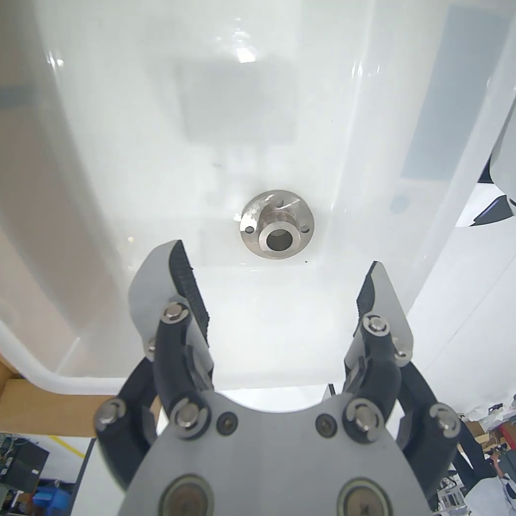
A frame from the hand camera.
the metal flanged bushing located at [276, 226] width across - 5.4 centimeters
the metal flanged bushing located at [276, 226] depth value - 15.5 centimeters
